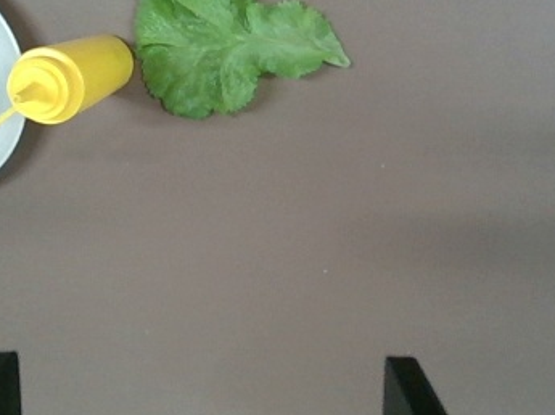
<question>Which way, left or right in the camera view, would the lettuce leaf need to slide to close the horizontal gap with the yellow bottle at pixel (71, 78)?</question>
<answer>Left</answer>
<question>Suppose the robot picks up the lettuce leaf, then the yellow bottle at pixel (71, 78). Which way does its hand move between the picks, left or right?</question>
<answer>Left</answer>
